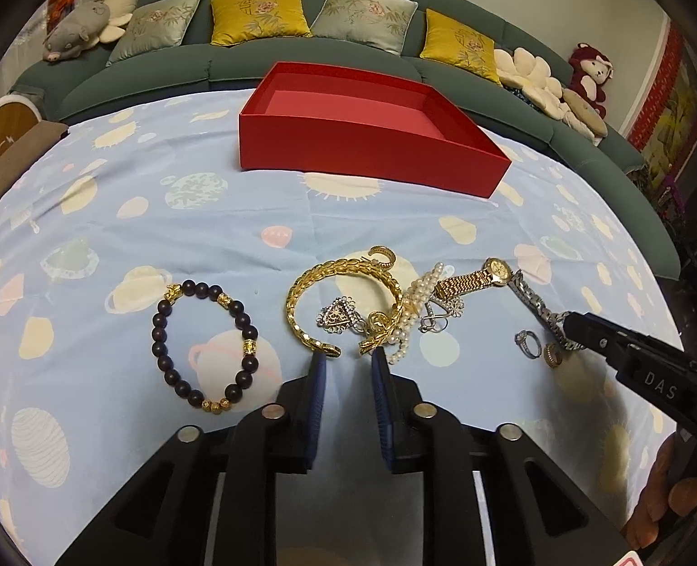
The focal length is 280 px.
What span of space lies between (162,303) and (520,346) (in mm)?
215

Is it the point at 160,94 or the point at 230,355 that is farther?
the point at 160,94

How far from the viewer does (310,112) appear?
29.7cm

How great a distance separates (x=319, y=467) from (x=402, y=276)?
0.12 m

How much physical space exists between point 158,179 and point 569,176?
2.252 ft

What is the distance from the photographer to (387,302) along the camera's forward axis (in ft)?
0.52

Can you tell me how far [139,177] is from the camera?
18.6 centimetres

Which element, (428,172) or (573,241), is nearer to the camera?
(428,172)

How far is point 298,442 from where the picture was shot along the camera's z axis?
0.223 ft

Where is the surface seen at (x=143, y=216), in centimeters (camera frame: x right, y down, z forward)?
(-15.0, -5.0, 16.1)

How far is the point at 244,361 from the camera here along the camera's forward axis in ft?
0.39

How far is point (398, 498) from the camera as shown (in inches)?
3.78

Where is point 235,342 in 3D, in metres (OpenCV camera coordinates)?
(-0.055, 0.029, 0.126)

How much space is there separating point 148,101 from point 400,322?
3.410 feet

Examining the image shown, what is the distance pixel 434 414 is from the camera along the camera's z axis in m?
0.07

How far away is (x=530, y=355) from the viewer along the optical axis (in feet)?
0.50

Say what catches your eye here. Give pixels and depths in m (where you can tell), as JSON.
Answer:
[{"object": "green sofa", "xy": [552, 134], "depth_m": 0.892}, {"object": "gold hoop earring", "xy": [382, 256]}, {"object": "gold bangle", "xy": [298, 302]}, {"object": "dark bead bracelet", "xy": [203, 342]}, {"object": "gold watch", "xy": [475, 279], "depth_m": 0.179}, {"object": "pearl bracelet", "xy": [416, 297]}]

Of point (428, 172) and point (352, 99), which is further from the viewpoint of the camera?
point (352, 99)
